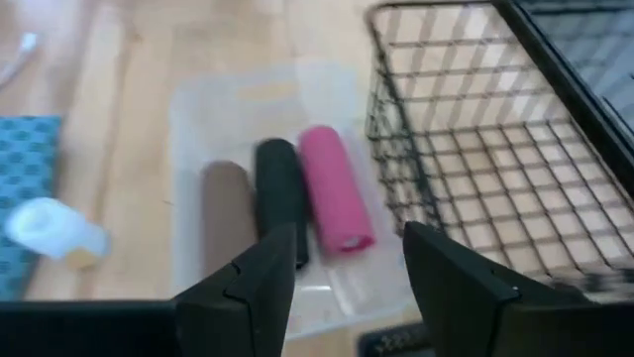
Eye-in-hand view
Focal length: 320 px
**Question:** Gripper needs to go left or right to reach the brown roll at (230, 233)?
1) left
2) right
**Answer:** 1)

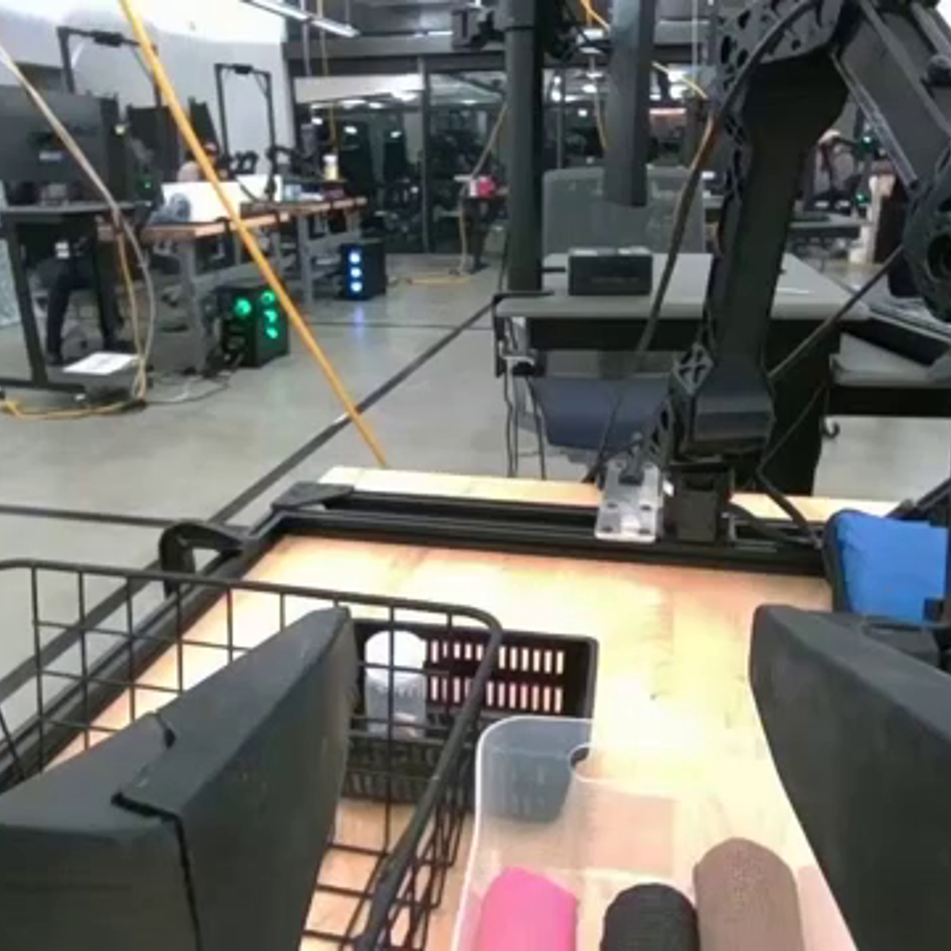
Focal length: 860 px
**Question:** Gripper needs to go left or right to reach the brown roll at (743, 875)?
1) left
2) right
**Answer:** 2)

